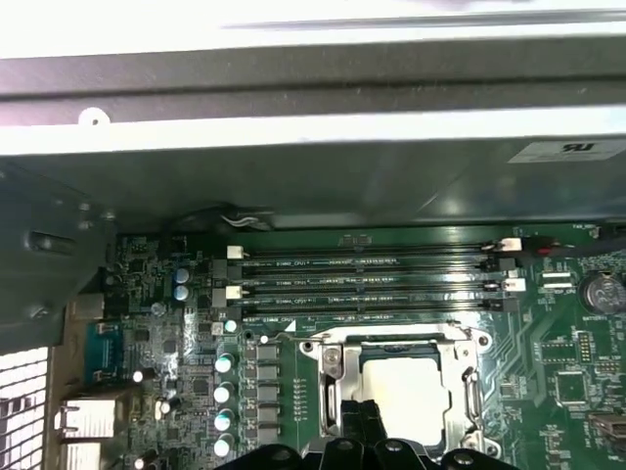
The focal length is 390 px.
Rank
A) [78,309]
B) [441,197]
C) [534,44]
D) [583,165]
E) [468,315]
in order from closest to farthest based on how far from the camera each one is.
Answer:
[534,44], [583,165], [441,197], [78,309], [468,315]

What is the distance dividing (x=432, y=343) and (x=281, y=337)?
0.262ft

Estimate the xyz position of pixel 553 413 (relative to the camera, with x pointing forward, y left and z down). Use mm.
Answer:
(202, -126, 92)

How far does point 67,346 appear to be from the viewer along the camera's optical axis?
184 millimetres

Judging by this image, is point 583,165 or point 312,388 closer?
point 583,165

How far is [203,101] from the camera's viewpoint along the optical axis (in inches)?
2.75

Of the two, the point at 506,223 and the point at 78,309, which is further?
the point at 506,223

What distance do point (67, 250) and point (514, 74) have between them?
0.154 metres

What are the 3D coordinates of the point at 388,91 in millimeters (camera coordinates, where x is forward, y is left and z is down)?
(69, -14, -27)

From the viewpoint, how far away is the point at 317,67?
0.069 m

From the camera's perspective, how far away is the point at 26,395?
0.526ft

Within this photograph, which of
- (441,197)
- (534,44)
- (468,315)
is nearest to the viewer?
(534,44)

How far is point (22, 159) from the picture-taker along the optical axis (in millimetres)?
72

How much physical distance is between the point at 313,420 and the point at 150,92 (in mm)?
182

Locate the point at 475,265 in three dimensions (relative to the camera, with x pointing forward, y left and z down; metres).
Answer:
(0.209, -0.088, 0.014)

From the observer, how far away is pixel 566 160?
0.117 metres

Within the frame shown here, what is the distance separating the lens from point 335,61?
0.069 metres

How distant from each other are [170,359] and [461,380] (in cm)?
15.4

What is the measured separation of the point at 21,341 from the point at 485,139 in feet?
0.608

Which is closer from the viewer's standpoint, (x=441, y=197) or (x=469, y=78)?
(x=469, y=78)

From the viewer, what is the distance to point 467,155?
112 mm

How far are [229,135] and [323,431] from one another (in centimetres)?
17.4

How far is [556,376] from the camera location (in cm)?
20.4
